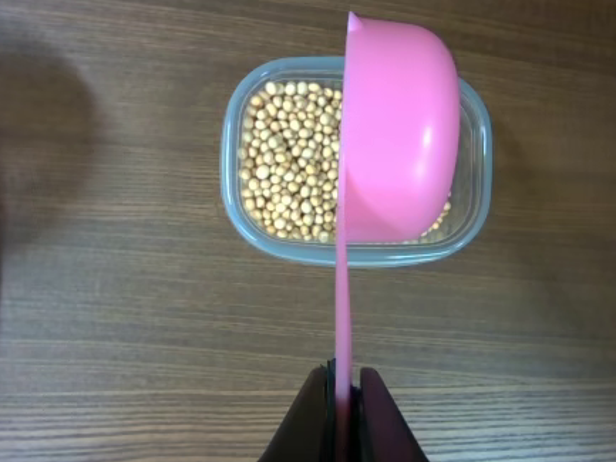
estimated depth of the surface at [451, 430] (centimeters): 35.1
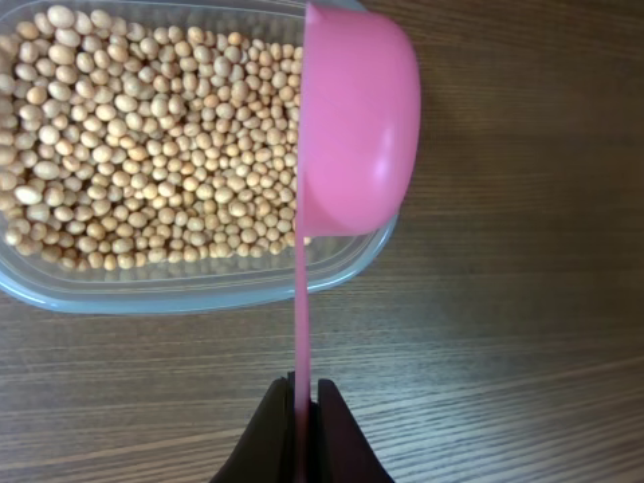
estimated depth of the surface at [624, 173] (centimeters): 31.8
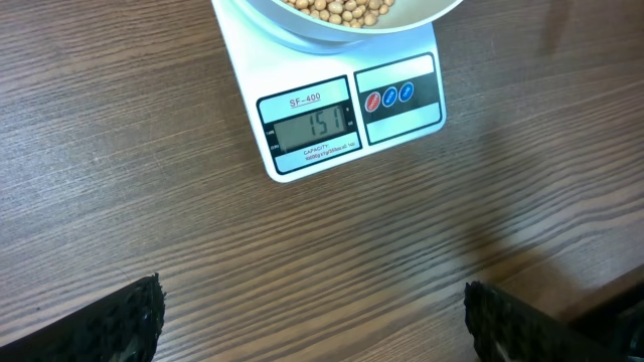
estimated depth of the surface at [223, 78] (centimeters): 23.1
